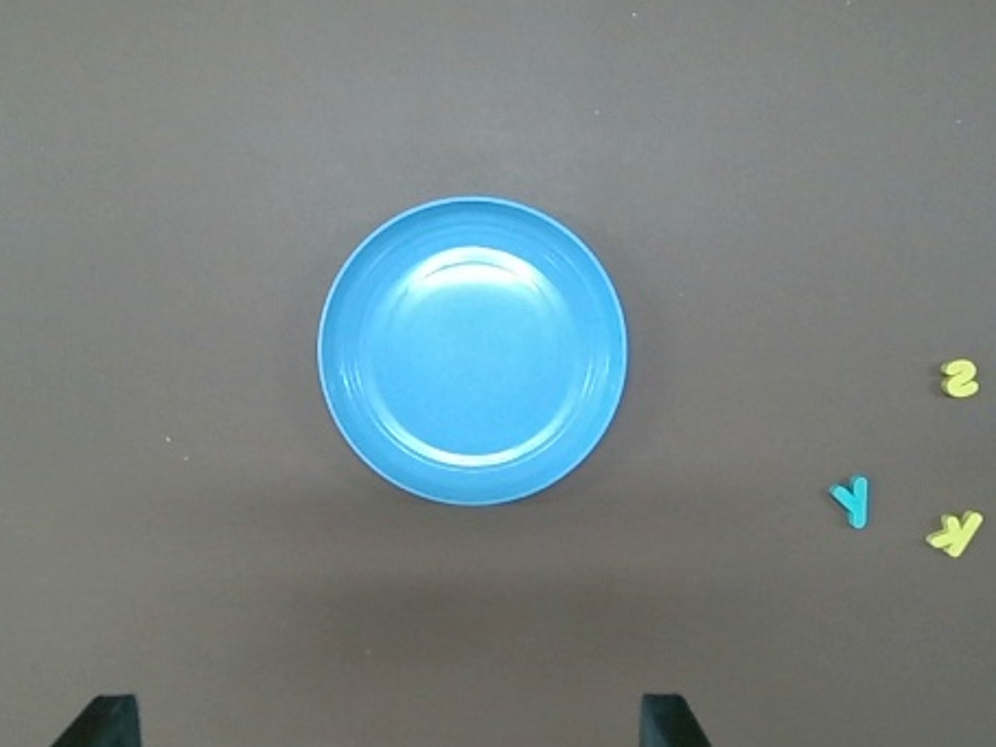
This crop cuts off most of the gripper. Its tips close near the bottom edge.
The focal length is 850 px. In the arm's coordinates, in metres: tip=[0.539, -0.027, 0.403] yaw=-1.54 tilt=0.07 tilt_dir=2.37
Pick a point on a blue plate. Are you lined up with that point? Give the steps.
Blue plate: pixel (471, 329)
Going straight down, the gripper lands at: (462, 403)
Gap right in the image ≈ 0.007 m
Gap up in the image ≈ 0.048 m
Image right, in the arm's axes = (cos(yaw), sin(yaw)) = (cos(-1.54), sin(-1.54)) = (0.031, -1.000)
Image up, in the arm's axes = (-sin(yaw), cos(yaw)) = (1.000, 0.031)
Move = gap right × image right + gap up × image up = 0.007 × (0.031, -1.000) + 0.048 × (1.000, 0.031) = (0.048, -0.006) m
Target = tip + move = (0.539, -0.027) + (0.048, -0.006) = (0.587, -0.033) m
Distance to move = √(0.048² + (-0.006)²) = 0.048 m
Lined up (within 0.02 m)? 0.048 ≥ 0.02, so no
